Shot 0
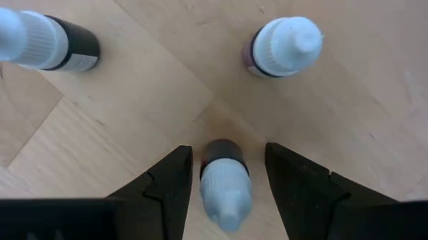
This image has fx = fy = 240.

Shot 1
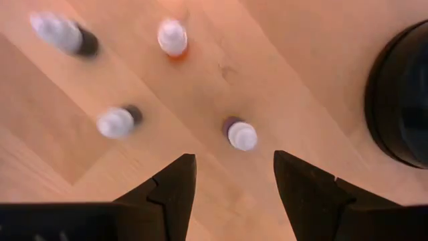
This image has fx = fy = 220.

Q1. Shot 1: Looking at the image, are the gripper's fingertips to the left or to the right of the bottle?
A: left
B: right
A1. B

